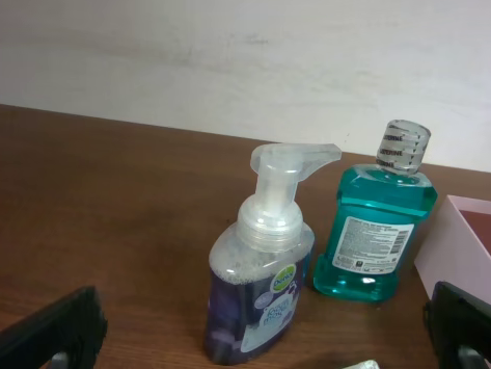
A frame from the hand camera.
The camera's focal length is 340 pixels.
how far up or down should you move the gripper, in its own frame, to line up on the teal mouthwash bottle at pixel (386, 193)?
Move 0.048 metres down.
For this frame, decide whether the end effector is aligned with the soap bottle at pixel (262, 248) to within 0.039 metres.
No.
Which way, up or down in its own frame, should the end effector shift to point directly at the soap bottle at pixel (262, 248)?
Shift down.
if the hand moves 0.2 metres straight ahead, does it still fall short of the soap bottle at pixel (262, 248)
No.
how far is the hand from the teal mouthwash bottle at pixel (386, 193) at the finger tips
It's 0.187 metres.
